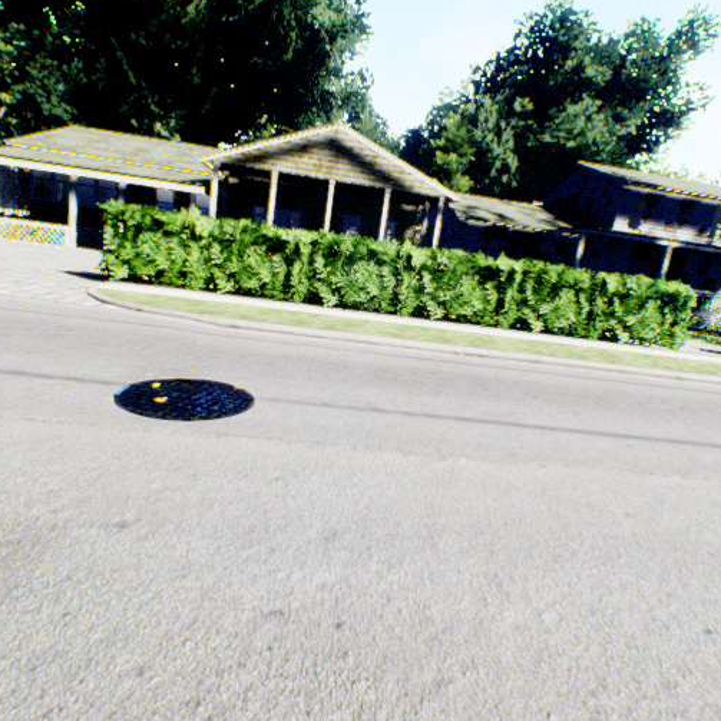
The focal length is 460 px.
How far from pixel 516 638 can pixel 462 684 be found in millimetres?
359

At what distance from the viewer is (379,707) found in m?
1.52

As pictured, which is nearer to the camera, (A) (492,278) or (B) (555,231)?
(A) (492,278)

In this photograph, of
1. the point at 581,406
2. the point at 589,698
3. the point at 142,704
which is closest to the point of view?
the point at 142,704

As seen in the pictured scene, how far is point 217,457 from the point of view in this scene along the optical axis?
2988mm

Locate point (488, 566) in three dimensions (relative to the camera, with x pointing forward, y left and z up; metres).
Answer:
(2.30, -0.62, -1.00)

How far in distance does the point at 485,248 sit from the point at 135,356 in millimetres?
26878

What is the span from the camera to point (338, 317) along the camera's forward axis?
9511 millimetres

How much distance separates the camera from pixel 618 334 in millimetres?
11893

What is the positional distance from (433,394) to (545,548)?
2727 mm

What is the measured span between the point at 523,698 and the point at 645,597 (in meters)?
1.02

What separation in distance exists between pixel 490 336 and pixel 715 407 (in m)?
4.17

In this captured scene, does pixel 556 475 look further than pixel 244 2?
No

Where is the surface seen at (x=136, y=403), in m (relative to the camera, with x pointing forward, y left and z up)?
(3.69, 1.80, -0.34)

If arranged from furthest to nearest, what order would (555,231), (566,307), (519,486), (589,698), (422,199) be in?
(555,231) → (422,199) → (566,307) → (519,486) → (589,698)

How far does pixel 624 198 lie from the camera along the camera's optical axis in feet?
95.1

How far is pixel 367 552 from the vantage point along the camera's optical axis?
7.44ft

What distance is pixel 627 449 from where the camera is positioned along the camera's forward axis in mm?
4307

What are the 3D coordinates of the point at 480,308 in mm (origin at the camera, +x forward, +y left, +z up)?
(11360, -2975, 1303)

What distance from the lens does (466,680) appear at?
5.47 ft

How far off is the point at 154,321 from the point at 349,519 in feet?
18.0

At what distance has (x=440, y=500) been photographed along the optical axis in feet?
9.38

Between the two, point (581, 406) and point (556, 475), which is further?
point (581, 406)
